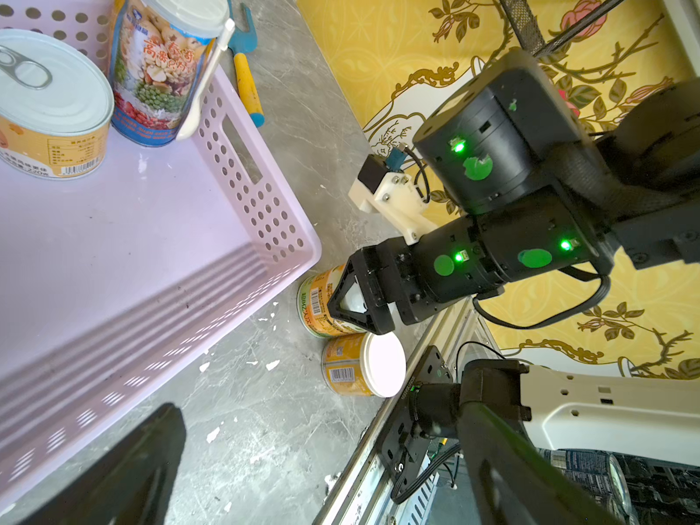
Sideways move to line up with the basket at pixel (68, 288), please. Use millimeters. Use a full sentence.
The left-right offset of the basket at pixel (68, 288) with respect to the end effector is 189 millimeters to the left.
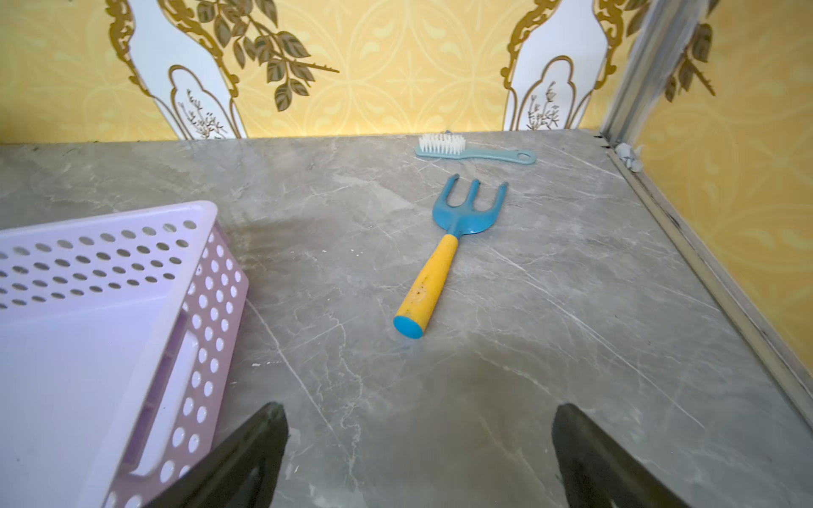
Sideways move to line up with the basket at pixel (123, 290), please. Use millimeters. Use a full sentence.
The left-right offset of the basket at pixel (123, 290) with respect to the end effector is 265 millimeters to the left.
